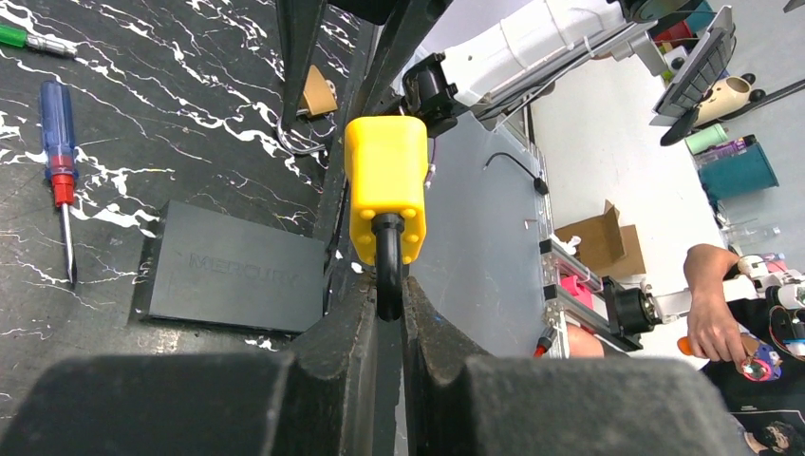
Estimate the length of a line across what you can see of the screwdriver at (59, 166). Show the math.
Real size: about 15.9 cm
Endpoints: (53, 81), (69, 281)
Size in pixels = sqrt((69 - 53)^2 + (281 - 81)^2) = 201 px
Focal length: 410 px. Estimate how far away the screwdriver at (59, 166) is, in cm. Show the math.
Depth = focal length * real size / size in pixels = 410 * 15.9 / 201 = 32.4 cm
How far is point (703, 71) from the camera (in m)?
0.700
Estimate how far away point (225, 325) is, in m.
0.351
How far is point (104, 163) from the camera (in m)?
0.341
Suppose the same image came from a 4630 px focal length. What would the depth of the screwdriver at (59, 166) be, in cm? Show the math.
Depth = focal length * real size / size in pixels = 4630 * 15.9 / 201 = 366.3 cm
